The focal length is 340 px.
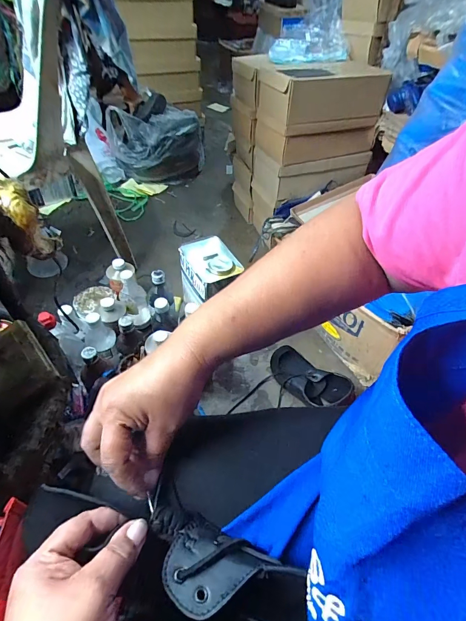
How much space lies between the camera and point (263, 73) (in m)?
0.914

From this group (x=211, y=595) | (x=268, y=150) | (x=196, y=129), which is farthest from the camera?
(x=196, y=129)

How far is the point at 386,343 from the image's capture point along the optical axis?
78.9cm

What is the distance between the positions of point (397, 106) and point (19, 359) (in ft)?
3.458

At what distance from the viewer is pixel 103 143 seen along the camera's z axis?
1408 millimetres

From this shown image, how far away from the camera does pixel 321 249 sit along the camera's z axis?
0.276 meters

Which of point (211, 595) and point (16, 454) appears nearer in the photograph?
point (211, 595)

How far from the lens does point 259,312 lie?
27.9cm

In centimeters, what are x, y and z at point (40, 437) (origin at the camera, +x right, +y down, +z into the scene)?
(-25.3, 16.8, 45.1)

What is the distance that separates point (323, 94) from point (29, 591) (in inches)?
41.25

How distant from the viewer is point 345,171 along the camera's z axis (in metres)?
1.048

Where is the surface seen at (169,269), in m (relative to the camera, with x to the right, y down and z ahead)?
(-0.204, -0.132, 1.111)

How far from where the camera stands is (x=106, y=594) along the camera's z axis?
197mm

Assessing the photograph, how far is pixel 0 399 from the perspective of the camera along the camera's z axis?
441 mm

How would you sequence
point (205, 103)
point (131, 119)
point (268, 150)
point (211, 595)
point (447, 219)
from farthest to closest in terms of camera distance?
point (205, 103) > point (131, 119) > point (268, 150) > point (211, 595) > point (447, 219)

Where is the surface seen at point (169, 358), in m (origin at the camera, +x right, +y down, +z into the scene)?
(-0.051, 0.039, 0.275)

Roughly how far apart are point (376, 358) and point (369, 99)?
28.08 inches

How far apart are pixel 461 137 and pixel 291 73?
815 millimetres

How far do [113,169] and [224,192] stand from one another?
48.4 centimetres

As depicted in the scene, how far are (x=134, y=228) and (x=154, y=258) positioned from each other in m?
0.147

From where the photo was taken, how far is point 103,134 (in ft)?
4.758

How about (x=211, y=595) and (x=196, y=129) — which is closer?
(x=211, y=595)

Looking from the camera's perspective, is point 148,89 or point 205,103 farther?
point 205,103
